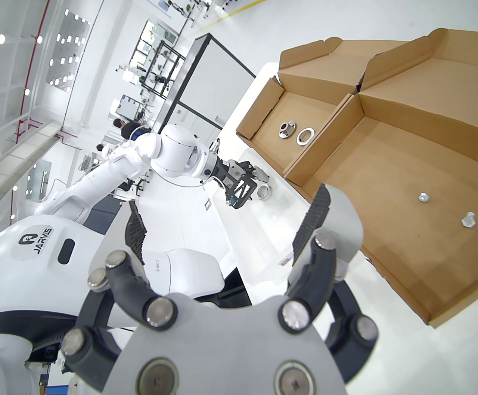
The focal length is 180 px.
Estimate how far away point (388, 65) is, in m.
0.300
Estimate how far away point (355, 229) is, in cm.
7.3
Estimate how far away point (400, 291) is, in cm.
21.4
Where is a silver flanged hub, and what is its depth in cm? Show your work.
Position in the image: (288, 128)
Edges: (279, 131), (296, 127)
Size in the image = √((296 - 279)² + (131 - 127)²) = 17 px
Physical size ≈ 5.1 cm
Distance = focal length · physical size / size in the image = 180 · 5.1 / 17 = 54.0 cm
